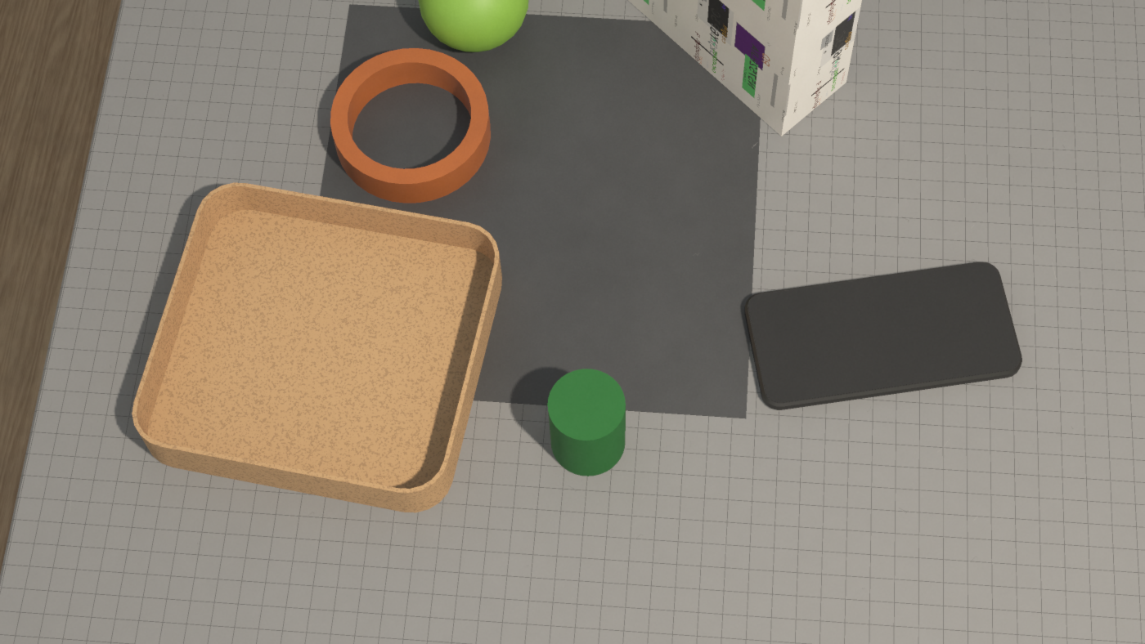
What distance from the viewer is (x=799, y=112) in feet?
3.990

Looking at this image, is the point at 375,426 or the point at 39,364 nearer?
the point at 375,426

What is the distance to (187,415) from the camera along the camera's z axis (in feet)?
3.771

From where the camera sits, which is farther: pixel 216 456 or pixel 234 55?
pixel 234 55

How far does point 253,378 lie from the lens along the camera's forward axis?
1158mm

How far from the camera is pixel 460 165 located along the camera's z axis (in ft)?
3.913

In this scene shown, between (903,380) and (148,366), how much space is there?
0.434m

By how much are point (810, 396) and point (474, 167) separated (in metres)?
0.251

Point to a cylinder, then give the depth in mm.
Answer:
(587, 422), 1086 mm

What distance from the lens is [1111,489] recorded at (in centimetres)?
112.1

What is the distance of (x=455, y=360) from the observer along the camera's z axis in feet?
3.808

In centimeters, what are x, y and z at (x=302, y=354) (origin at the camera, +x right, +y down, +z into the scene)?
(-15.9, 1.9, 116.5)

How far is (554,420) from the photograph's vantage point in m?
1.087

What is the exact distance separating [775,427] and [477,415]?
17.3 centimetres

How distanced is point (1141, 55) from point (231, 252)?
0.580 m

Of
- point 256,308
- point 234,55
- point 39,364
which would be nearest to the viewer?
point 256,308

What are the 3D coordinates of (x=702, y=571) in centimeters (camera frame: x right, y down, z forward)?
(7.3, 14.0, 110.6)

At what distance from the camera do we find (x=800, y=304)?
116.5 centimetres
